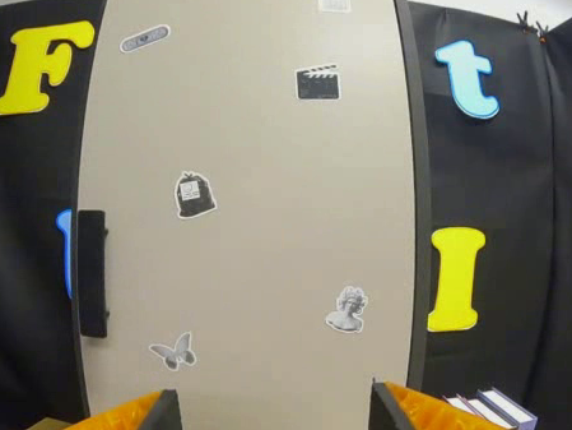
Prompt: Which one is deeper in the image, the spot at x=524, y=355 or the spot at x=128, y=21?
A. the spot at x=524, y=355
B. the spot at x=128, y=21
Response: A

Prompt: What's farther from the viewpoint: the spot at x=85, y=243 or the spot at x=461, y=87?
A. the spot at x=85, y=243
B. the spot at x=461, y=87
Response: B

Prompt: how far away is the spot at x=512, y=277 from the cabinet door located at x=249, y=249
A. 348.0 centimeters
B. 172.6 centimeters
C. 85.6 centimeters
Response: C

Prompt: Where along the depth axis is the cabinet door located at x=249, y=249, counting from the camera?
A. 68.6 centimeters
B. 21.7 centimeters
C. 38.6 centimeters
Response: C

Prompt: Out of the spot at x=315, y=258 and the spot at x=512, y=277, which one is the farther away?
A. the spot at x=315, y=258
B. the spot at x=512, y=277
Response: B

